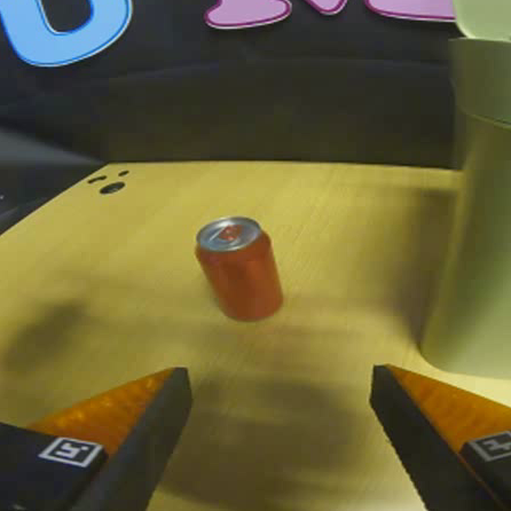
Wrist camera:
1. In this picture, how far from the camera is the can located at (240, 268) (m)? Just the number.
0.275
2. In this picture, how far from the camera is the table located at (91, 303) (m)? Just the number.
0.367
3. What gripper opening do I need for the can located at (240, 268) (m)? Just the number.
0.059
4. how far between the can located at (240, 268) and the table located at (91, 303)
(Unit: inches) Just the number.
8.5
